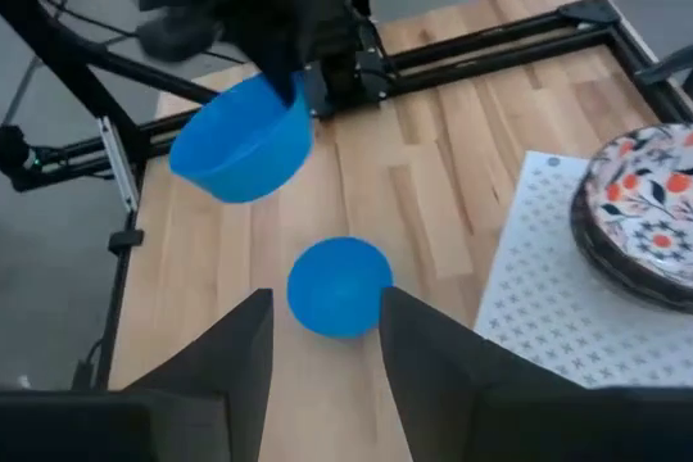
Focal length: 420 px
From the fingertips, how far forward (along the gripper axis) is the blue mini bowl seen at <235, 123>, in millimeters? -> Close to 283 mm.
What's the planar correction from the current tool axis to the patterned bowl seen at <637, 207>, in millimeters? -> You'd move 228 mm right and 26 mm down.
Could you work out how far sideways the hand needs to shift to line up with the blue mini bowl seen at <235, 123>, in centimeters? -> Probably 5.9 cm left.
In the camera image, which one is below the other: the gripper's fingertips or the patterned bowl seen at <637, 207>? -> The gripper's fingertips appear below the patterned bowl seen at <637, 207> in the camera image.
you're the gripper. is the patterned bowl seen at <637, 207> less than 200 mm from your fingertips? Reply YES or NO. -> NO
